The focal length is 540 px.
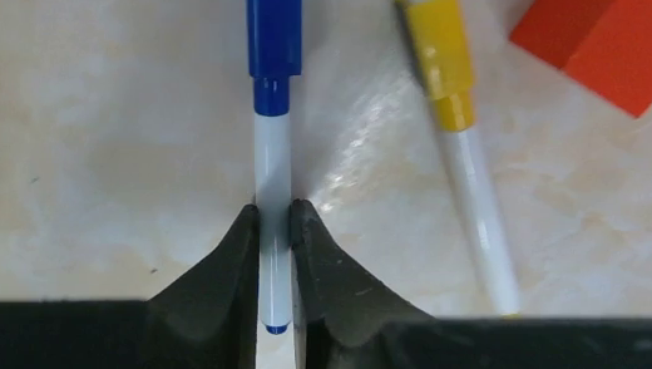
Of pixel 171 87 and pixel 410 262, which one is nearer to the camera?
pixel 171 87

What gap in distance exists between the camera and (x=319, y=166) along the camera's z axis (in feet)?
0.486

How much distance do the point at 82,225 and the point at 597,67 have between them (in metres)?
0.133

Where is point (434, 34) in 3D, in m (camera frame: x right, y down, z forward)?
(0.024, -0.033, 0.121)

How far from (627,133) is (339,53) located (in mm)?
87

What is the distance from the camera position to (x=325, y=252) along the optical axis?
107mm

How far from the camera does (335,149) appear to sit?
0.481 ft

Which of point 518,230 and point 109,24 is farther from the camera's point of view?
point 518,230

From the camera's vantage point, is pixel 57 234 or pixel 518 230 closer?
pixel 57 234

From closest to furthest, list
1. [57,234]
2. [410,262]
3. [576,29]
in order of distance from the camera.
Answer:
[576,29] < [57,234] < [410,262]

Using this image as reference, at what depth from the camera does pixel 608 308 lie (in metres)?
0.192

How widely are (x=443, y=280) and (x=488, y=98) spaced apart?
0.060 m

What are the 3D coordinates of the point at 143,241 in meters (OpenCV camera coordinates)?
(-0.052, 0.016, 0.152)

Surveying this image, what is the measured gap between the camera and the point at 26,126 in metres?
0.130

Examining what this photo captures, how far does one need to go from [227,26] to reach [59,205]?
6.7cm

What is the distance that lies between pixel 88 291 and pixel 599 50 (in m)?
0.147

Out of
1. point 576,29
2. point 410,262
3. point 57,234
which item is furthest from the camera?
point 410,262

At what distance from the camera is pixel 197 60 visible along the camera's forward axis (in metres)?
0.129

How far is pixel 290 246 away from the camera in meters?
0.145

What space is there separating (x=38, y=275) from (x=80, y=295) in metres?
0.014

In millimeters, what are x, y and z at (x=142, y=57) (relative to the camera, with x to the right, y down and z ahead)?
(-45, -31, 126)

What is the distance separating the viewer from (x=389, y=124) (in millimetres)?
145

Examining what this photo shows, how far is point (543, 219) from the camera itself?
16.9cm
